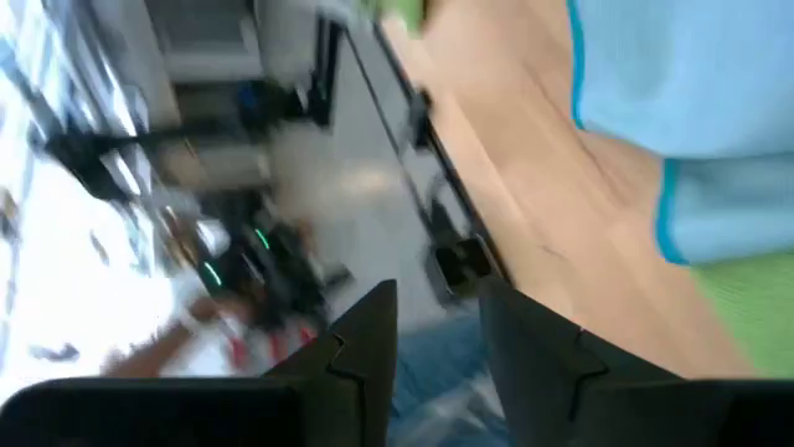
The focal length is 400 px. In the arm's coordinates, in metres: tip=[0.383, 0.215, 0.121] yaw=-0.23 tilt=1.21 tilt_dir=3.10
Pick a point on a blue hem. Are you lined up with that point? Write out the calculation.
Blue hem: pixel (668, 248)
Going straight down, the gripper lands at: (686, 231)
Error right in the picture ≈ -0.003 m
Error up in the picture ≈ -0.009 m
Picture right, in the arm's axes = (cos(yaw), sin(yaw)) = (cos(-0.23), sin(-0.23)) = (0.974, -0.228)
Picture up, in the arm's axes = (-sin(yaw), cos(yaw)) = (0.228, 0.974)
Move = error right · picture right + error up · picture up = -0.003 · (0.974, -0.228) + (-0.009) · (0.228, 0.974) = (-0.005, -0.008) m
New position = tip + move = (0.383, 0.215) + (-0.005, -0.008) = (0.378, 0.207) m
Distance to move = √((-0.005)² + (-0.008)²) = 0.009 m
Lined up (within 0.02 m)? 0.009 < 0.02, so yes
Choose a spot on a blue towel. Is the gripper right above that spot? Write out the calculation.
Blue towel: pixel (685, 61)
Going straight down, the gripper lands at: (686, 231)
Error right in the picture ≈ -0.035 m
Error up in the picture ≈ 0.050 m
Picture right, in the arm's axes = (cos(yaw), sin(yaw)) = (cos(-0.23), sin(-0.23)) = (0.974, -0.228)
Picture up, in the arm's axes = (-sin(yaw), cos(yaw)) = (0.228, 0.974)
Move = error right · picture right + error up · picture up = -0.035 · (0.974, -0.228) + 0.050 · (0.228, 0.974) = (-0.023, 0.057) m
New position = tip + move = (0.383, 0.215) + (-0.023, 0.057) = (0.360, 0.272) m
Distance to move = √((-0.023)² + 0.057²) = 0.061 m
Lined up (within 0.02 m)? 0.061 ≥ 0.02, so no
